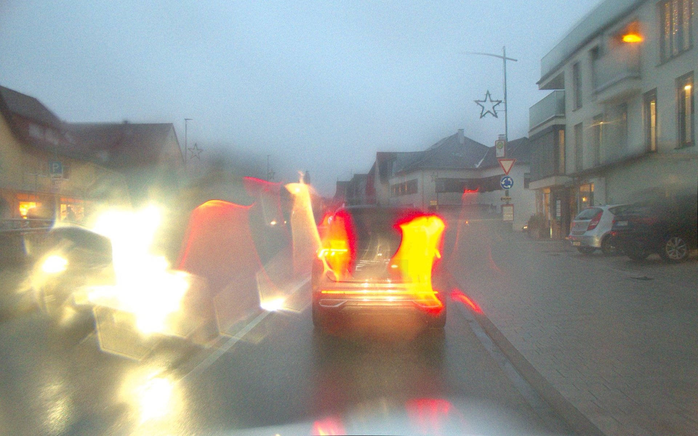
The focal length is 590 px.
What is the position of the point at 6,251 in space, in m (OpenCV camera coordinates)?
(-6.10, 0.62, 10.28)

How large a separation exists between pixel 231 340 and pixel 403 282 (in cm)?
221

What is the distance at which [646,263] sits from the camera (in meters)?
14.0

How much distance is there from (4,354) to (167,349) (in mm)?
1745

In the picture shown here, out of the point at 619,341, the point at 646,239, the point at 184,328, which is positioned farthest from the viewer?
the point at 646,239

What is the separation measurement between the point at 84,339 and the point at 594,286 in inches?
347

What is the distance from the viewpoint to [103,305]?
25.9 ft

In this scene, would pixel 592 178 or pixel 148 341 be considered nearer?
pixel 148 341

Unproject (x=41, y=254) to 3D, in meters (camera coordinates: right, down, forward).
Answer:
(-6.22, 0.76, 11.67)

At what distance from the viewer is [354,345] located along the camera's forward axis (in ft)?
23.1

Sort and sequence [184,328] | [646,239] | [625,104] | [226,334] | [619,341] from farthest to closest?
[625,104], [646,239], [184,328], [226,334], [619,341]

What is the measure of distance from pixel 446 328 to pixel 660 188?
1849 cm

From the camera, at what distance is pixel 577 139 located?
3131 cm

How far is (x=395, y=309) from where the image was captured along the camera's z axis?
7098 millimetres

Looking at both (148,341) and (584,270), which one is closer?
(148,341)

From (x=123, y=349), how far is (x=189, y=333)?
3.11ft

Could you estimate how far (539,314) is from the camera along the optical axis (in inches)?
341

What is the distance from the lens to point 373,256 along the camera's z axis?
7.23 m

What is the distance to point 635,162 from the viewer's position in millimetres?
20942

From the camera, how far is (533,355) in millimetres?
6388

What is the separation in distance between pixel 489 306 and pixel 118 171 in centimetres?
6679

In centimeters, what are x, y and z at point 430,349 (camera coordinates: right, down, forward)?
(89, 149, 681)

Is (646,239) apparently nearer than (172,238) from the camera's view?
No
